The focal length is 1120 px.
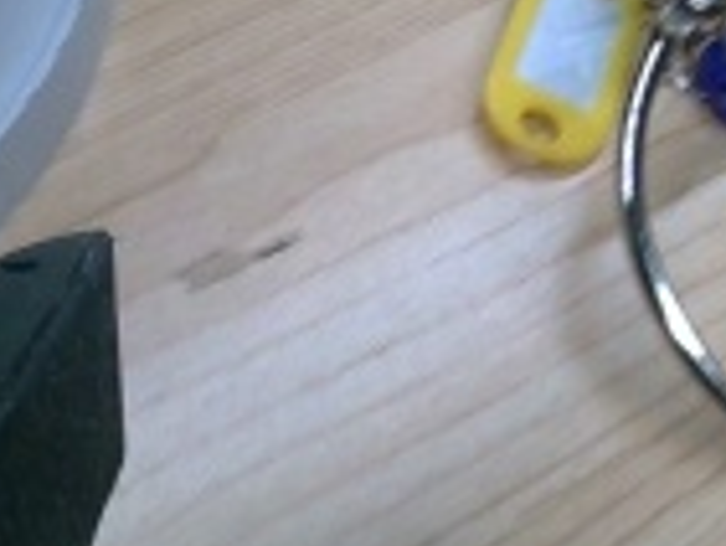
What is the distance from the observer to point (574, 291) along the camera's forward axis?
16.5 cm

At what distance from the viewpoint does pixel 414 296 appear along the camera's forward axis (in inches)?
6.39

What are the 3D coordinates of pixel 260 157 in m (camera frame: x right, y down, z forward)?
(-0.016, -0.018, 0.172)

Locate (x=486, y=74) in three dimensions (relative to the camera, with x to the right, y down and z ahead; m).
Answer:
(0.020, -0.033, 0.185)

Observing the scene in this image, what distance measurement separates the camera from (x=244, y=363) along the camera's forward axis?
0.507 ft

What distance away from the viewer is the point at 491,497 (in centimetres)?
14.8

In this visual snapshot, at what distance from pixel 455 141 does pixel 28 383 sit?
0.364ft

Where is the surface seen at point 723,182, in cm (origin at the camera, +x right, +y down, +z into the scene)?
(5.7, -1.4, 17.8)

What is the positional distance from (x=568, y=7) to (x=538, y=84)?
0.020 m

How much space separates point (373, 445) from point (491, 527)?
19 millimetres

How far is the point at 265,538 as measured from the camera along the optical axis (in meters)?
0.142

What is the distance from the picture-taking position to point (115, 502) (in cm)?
14.3

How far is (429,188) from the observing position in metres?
0.172

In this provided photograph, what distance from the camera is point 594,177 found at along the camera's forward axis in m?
0.176

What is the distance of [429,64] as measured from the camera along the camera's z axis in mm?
185
